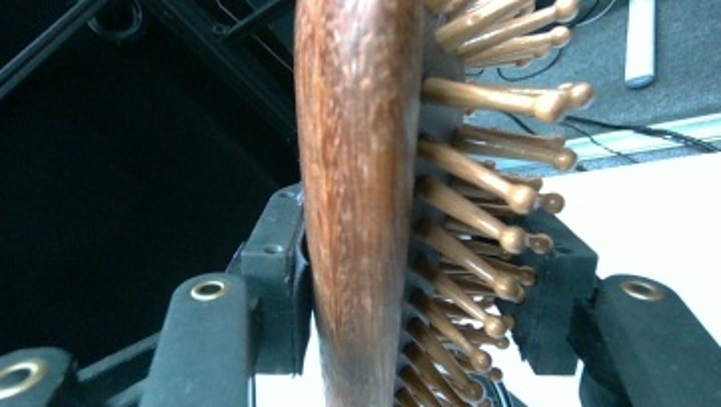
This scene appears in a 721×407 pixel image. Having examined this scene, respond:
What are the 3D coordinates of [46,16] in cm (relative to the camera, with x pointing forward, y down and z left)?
(102.4, -45.1, 75.6)

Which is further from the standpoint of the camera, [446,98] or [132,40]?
[132,40]

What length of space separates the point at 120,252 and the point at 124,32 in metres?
0.603

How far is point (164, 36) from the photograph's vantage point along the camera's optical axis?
1.276 metres

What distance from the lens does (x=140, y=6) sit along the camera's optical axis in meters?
1.208

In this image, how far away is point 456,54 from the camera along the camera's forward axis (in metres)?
0.076

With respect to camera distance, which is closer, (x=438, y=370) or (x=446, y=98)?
(x=446, y=98)

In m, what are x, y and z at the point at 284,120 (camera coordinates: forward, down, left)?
(1.480, -0.285, 0.259)

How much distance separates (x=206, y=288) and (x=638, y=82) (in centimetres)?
138.9

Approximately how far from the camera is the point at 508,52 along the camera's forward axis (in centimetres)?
7.8

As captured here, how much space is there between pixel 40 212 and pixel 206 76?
630 mm

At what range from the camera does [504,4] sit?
0.229ft

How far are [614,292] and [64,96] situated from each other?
4.132ft

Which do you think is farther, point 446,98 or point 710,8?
point 710,8

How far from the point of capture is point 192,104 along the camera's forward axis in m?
1.326

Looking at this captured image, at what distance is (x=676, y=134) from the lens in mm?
1028

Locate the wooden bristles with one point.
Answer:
[482, 192]

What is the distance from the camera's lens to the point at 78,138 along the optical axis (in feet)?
3.460
